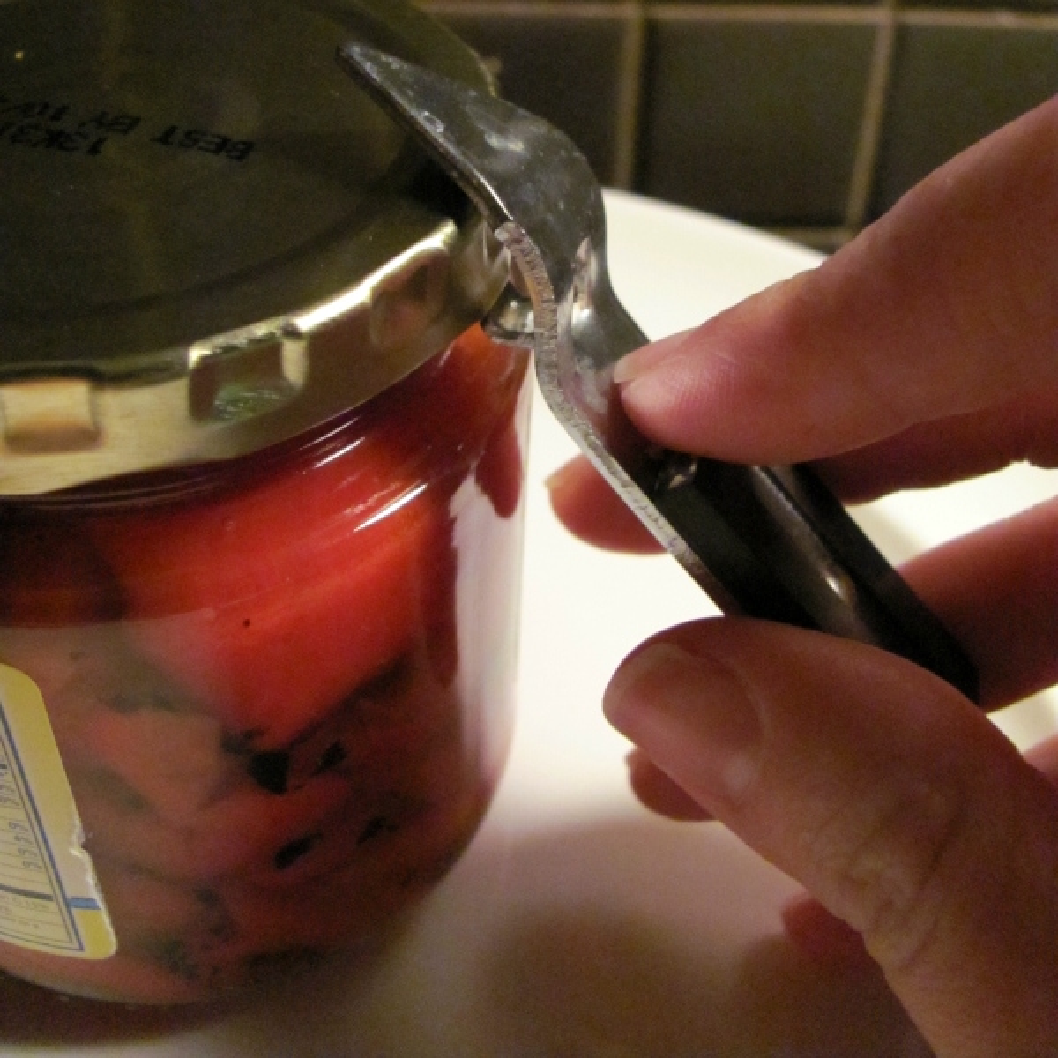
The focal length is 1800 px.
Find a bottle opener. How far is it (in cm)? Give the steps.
Location: (582, 346)
Edge pixels: (360, 44), (968, 695)
Apparent size = sqrt((968 - 360)^2 + (695 - 44)^2) = 891 px
Actual size: about 8.3 cm
Depth = focal length * actual size / apparent size = 1800 * 8.3 / 891 = 16.8 cm
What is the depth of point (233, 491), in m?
0.153
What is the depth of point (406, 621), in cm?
16.4
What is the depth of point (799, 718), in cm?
16.6
